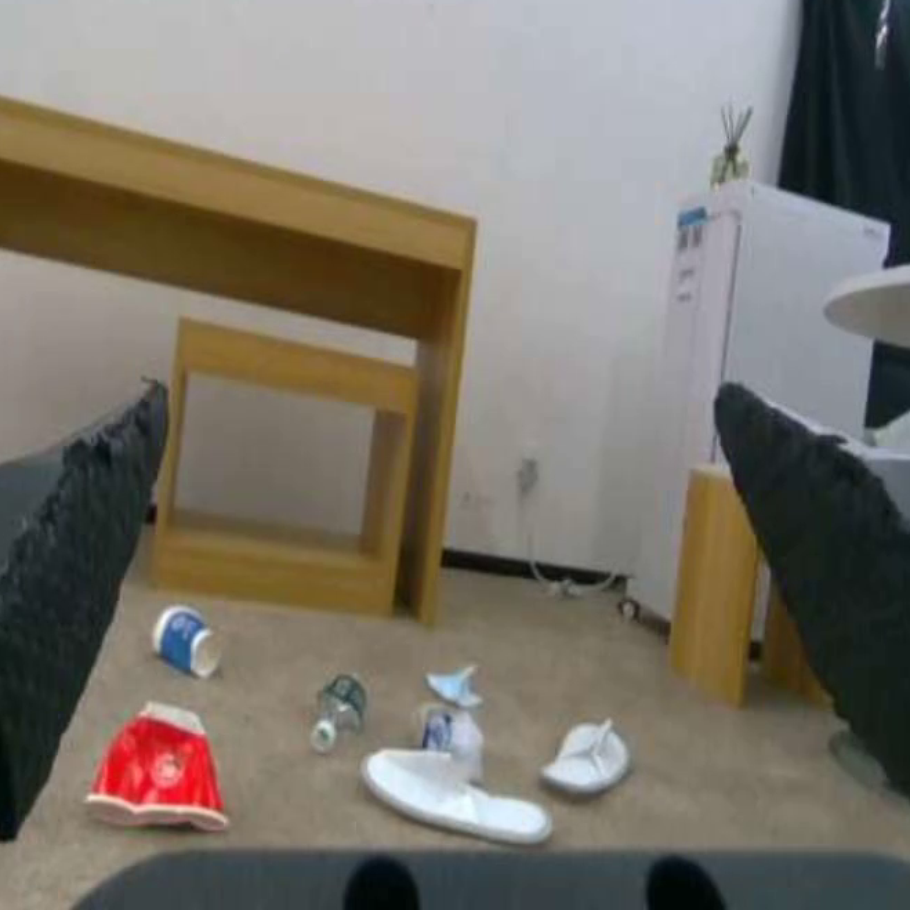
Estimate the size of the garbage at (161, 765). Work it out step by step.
Actual span ≈ 13.6 cm
Edge pixels: (101, 763), (214, 768)
Apparent span = √((214 - 101)² + (768 - 763)²) = 113 px
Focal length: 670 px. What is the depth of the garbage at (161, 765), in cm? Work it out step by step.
Depth = focal length · actual span / apparent span = 670 · 13.6 / 113 = 80.6 cm
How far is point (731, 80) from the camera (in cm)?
264.6
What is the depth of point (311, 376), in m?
1.67
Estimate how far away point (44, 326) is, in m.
2.12
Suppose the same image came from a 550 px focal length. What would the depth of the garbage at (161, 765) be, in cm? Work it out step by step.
Depth = focal length · actual span / apparent span = 550 · 13.6 / 113 = 66.2 cm
